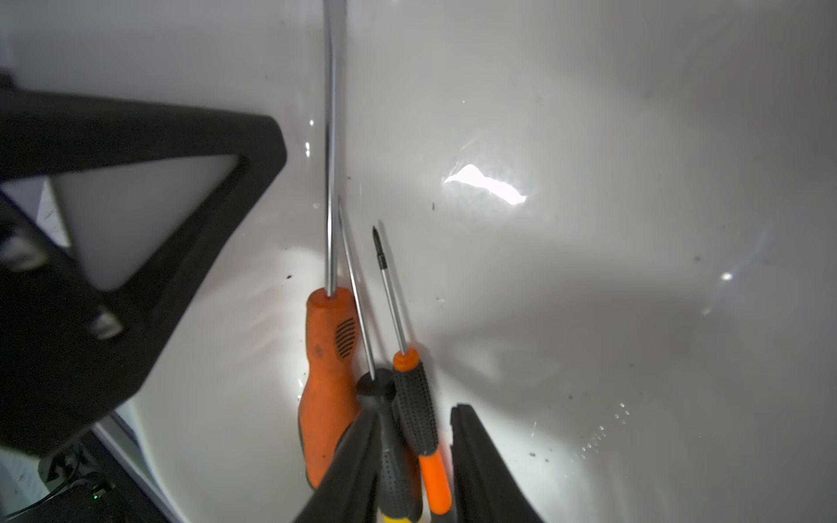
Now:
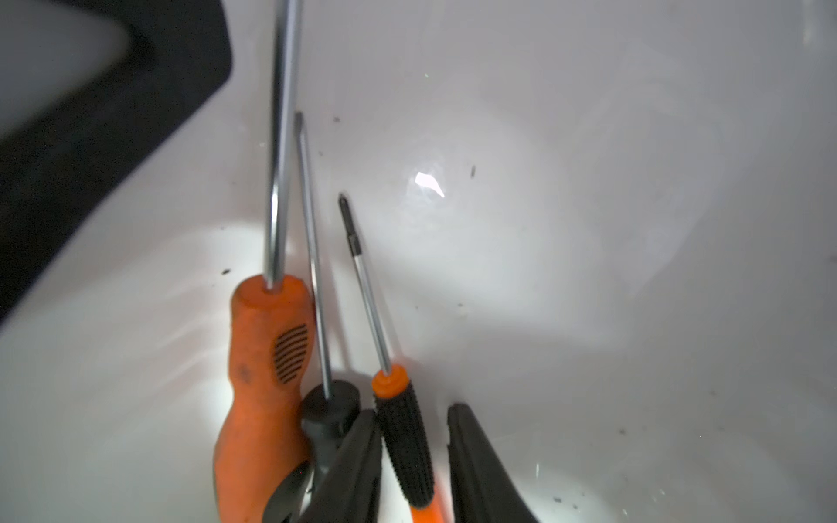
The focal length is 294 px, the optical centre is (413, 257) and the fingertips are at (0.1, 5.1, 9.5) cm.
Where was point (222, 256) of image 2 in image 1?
[286, 266]
